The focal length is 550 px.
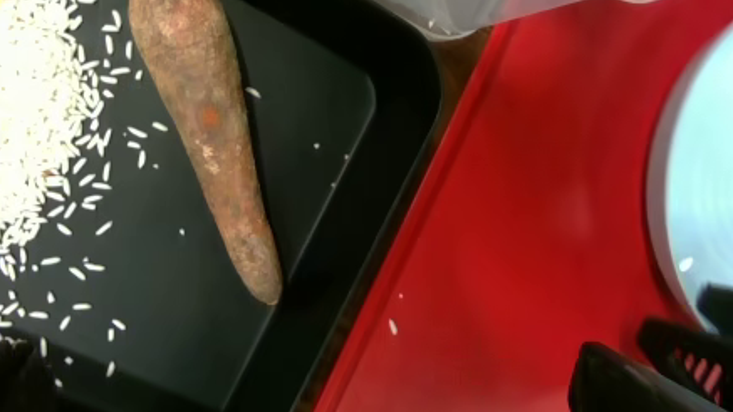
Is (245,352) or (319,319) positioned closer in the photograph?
(319,319)

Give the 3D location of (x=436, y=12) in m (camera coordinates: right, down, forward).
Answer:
(0.027, -0.076, 0.215)

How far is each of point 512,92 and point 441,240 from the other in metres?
0.071

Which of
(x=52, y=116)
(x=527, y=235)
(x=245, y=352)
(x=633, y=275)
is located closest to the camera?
(x=52, y=116)

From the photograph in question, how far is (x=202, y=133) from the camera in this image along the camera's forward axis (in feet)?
0.590

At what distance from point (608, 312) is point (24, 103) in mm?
266

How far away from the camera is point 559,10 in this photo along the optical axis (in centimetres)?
24.6

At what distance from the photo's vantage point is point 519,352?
258mm

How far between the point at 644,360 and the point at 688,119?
118 millimetres

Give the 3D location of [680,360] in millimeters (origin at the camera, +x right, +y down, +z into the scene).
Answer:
(127, 63, 239)

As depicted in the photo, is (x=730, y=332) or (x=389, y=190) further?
(x=730, y=332)

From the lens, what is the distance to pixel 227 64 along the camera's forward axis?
179 millimetres

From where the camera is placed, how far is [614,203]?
26.6 centimetres

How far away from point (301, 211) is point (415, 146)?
5.6 centimetres

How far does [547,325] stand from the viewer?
0.261 meters

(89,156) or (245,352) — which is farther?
(245,352)

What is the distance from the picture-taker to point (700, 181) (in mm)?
277

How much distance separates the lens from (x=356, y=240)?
196 mm

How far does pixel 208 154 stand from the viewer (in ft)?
0.600

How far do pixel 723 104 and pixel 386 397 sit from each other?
21.3cm

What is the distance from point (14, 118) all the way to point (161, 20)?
0.067 metres

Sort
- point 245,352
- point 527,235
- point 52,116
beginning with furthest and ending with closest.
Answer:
point 527,235 > point 245,352 > point 52,116

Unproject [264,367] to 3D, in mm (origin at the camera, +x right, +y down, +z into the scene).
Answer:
(-40, 62, 210)
